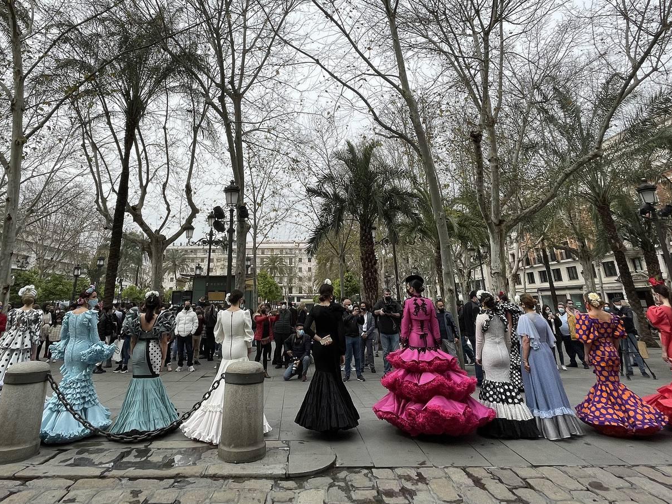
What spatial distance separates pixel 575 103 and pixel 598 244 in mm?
14453

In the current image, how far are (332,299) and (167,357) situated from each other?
721cm

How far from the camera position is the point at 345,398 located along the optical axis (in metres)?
4.60

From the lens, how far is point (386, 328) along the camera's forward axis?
9.33 m

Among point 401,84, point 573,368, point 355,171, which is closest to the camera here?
point 401,84

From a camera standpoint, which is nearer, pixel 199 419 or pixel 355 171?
pixel 199 419

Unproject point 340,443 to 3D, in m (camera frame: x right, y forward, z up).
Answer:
(0.02, 4.30, -2.34)

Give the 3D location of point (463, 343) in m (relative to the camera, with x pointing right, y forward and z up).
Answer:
(3.86, 11.42, -2.85)

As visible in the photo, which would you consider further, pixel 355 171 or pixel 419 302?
pixel 355 171

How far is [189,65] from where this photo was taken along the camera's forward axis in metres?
11.3

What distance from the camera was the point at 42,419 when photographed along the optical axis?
12.4 feet

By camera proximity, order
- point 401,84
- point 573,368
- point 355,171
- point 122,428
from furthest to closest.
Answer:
point 355,171 → point 573,368 → point 401,84 → point 122,428

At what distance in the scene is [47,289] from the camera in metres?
31.7

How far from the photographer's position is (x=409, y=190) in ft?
58.6

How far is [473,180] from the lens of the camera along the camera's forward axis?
63.1 ft

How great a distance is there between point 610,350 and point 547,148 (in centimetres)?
1277

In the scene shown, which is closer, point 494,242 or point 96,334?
point 96,334

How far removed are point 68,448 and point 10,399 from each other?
910 mm

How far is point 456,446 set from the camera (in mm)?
4327

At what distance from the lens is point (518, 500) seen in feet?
10.2

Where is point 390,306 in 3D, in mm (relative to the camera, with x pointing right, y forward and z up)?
(1351, 9418, -1428)

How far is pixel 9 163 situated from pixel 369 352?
41.7ft

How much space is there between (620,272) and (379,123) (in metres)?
15.2
